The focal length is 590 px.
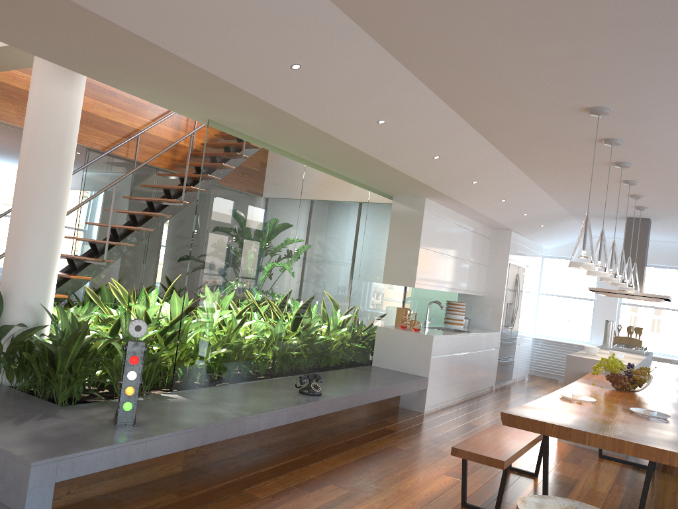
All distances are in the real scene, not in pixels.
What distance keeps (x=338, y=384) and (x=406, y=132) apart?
2.25m

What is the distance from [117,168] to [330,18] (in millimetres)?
4260

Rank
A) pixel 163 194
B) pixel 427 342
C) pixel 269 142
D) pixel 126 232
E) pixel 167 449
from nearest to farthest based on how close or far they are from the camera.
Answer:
pixel 167 449 < pixel 269 142 < pixel 126 232 < pixel 427 342 < pixel 163 194

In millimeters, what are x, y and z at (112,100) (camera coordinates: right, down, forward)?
(-2338, -1592, 6072)

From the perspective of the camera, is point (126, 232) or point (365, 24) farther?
point (126, 232)

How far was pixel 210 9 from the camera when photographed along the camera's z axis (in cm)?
257

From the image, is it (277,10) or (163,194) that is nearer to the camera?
(277,10)

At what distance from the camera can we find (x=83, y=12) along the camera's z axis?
2478 mm

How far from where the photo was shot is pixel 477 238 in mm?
7937

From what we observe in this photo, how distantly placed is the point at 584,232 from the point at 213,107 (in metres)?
2.44

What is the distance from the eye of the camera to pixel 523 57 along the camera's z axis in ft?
9.82

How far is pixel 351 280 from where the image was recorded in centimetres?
595

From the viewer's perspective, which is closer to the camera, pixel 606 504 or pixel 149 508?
pixel 149 508

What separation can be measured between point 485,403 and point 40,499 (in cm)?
557

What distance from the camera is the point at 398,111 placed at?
153 inches

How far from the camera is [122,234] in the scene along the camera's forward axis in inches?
224

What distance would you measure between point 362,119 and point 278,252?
1455 millimetres

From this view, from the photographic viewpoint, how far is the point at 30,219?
149 inches

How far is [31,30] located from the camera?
9.13 feet

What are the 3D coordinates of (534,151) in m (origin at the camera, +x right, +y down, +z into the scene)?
(1.61, -0.85, 4.84)

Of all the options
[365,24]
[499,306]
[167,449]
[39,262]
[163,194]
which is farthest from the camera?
[499,306]

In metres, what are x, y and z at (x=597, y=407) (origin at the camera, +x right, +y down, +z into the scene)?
(1.58, 0.94, 3.59)

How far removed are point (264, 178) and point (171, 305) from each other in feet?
3.99
